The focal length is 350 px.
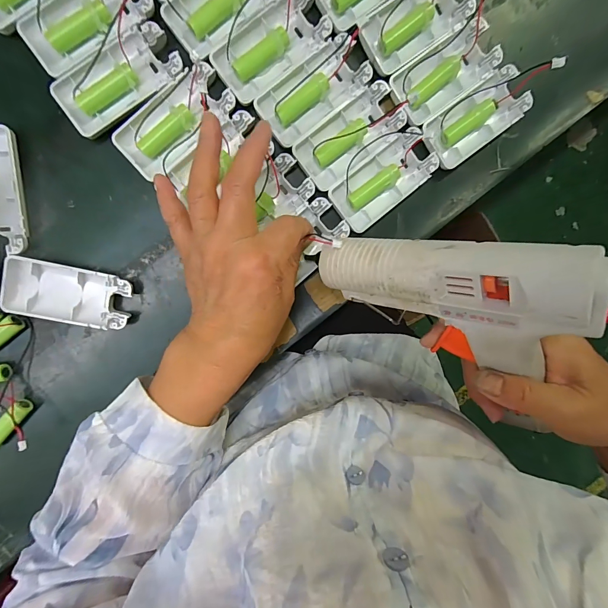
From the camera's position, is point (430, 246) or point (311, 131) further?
point (311, 131)

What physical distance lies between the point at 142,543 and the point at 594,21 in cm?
55.5

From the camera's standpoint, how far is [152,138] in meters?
0.27

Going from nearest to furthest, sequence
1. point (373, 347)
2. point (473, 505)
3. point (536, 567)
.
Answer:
point (536, 567), point (473, 505), point (373, 347)

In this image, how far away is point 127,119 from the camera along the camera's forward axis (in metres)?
0.27

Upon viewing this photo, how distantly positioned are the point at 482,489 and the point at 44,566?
0.29 metres

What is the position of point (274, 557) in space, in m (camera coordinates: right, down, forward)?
(-0.015, 0.132, 0.177)

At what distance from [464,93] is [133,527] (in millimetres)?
414

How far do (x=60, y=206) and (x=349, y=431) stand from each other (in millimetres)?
291

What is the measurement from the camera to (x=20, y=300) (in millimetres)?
284

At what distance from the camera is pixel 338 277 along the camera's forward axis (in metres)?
0.25

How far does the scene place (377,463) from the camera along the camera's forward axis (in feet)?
0.79

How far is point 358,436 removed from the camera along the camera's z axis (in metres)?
0.25

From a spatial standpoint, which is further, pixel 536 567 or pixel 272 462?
pixel 272 462

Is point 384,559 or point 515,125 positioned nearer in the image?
point 384,559

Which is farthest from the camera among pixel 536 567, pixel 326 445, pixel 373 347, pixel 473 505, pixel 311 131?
pixel 373 347

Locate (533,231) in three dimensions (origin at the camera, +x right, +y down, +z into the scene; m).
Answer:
(0.732, -0.230, 1.088)

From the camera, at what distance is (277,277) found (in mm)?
229

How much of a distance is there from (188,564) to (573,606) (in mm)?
201

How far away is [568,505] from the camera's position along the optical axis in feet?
0.66

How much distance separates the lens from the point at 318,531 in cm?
19.7

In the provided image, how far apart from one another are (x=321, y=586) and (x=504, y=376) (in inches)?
6.51

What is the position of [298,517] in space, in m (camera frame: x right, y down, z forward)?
(-0.003, 0.127, 0.203)
